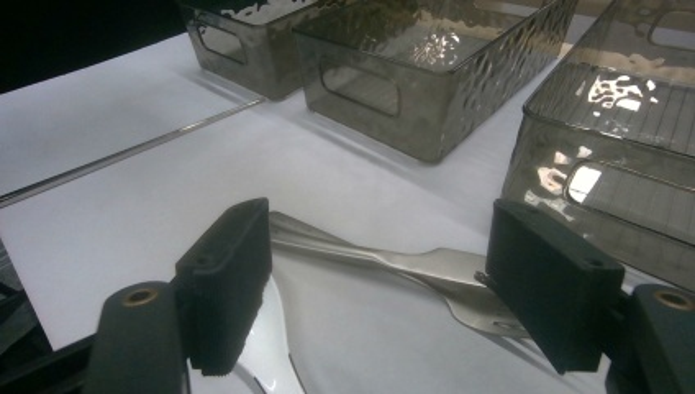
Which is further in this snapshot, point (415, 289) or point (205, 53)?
point (205, 53)

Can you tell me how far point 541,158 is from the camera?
195 mm

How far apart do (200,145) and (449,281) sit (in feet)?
0.805

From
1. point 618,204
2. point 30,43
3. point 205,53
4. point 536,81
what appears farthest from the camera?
point 30,43

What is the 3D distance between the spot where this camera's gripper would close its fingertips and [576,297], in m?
0.058

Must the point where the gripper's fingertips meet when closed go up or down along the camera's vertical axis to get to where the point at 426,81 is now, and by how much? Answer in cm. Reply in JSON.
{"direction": "up", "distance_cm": 8.3}

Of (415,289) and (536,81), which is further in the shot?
(536,81)

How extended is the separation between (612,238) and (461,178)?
4.01 inches

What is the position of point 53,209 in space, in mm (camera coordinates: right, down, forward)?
(-228, 9, 275)

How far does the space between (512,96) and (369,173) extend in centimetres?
17.1

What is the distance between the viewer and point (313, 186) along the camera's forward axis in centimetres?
27.3

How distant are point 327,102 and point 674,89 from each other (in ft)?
1.075

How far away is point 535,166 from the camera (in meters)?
0.201

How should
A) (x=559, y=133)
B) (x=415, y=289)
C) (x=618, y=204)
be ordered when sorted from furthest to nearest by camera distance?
(x=618, y=204) > (x=415, y=289) > (x=559, y=133)

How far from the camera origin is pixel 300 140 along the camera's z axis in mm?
318

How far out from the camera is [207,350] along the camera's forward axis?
68 mm

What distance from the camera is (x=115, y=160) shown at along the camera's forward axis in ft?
1.033

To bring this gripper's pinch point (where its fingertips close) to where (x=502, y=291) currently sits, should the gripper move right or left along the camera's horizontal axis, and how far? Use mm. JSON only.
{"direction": "right", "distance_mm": 33}

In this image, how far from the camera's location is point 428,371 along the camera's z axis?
0.173 meters

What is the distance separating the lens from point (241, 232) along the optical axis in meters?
0.078

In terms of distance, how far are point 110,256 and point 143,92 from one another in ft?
0.798

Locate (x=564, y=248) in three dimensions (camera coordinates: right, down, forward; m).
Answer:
(0.045, 0.011, 0.074)

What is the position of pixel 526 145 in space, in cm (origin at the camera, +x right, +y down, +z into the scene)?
(10.0, -2.9, 19.7)

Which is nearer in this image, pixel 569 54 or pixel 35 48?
pixel 569 54

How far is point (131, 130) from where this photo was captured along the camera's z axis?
0.348m

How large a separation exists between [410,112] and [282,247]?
132 mm

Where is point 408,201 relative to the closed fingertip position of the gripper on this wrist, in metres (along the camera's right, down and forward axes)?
(0.035, -0.004, 0.143)
